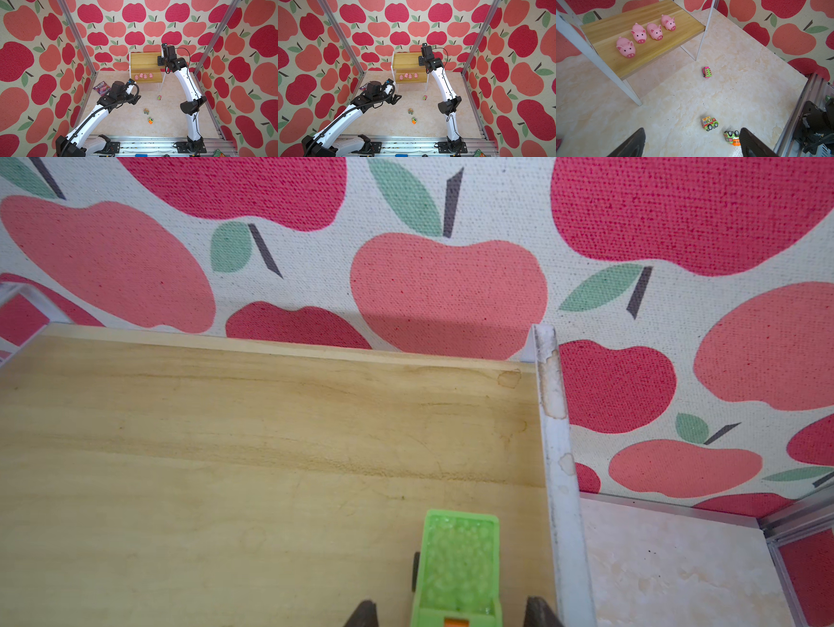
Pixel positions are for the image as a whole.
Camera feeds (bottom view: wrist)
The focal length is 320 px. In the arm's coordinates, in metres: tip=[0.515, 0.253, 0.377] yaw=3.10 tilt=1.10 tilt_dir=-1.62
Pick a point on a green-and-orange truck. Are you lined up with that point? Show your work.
Green-and-orange truck: pixel (456, 582)
Going straight down, the gripper lands at: (446, 615)
Gap right in the picture ≈ 0.003 m
Gap up in the picture ≈ 0.007 m
Picture right, in the arm's axes = (cos(yaw), sin(yaw)) = (cos(3.10), sin(3.10)) = (-0.999, 0.042)
Picture up, in the arm's axes = (-sin(yaw), cos(yaw)) = (-0.042, -0.999)
Move = gap right × picture right + gap up × picture up = 0.003 × (-0.999, 0.042) + 0.007 × (-0.042, -0.999) = (-0.003, -0.007) m
New position = tip + move = (0.515, 0.253) + (-0.003, -0.007) = (0.512, 0.246) m
Distance to move = √((-0.003)² + (-0.007)²) = 0.008 m
Lined up (within 0.02 m)? 0.008 < 0.02, so yes
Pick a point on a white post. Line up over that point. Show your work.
White post: pixel (559, 481)
Going straight down, the gripper lands at: (446, 615)
Gap right in the picture ≈ 0.040 m
Gap up in the picture ≈ 0.040 m
Picture right, in the arm's axes = (cos(yaw), sin(yaw)) = (cos(3.10), sin(3.10)) = (-0.999, 0.042)
Picture up, in the arm's axes = (-sin(yaw), cos(yaw)) = (-0.042, -0.999)
Move = gap right × picture right + gap up × picture up = 0.040 × (-0.999, 0.042) + 0.040 × (-0.042, -0.999) = (-0.042, -0.038) m
New position = tip + move = (0.515, 0.253) + (-0.042, -0.038) = (0.473, 0.215) m
Distance to move = √((-0.042)² + (-0.038)²) = 0.057 m
Lined up to begin with (within 0.02 m)? 0.057 ≥ 0.02, so no
